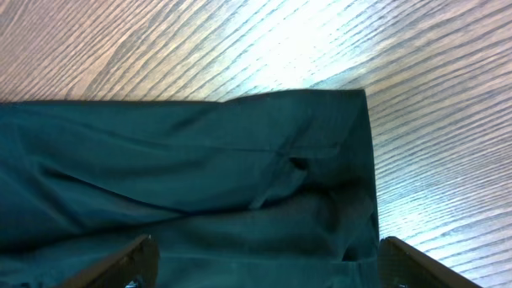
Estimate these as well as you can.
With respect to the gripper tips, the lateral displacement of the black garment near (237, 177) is 3.0 centimetres left.
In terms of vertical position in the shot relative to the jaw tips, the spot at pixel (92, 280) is further down.
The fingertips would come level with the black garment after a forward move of 16.2 centimetres.
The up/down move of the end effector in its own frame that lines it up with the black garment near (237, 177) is 6.5 centimetres down.
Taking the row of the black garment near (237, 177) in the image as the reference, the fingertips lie below it.
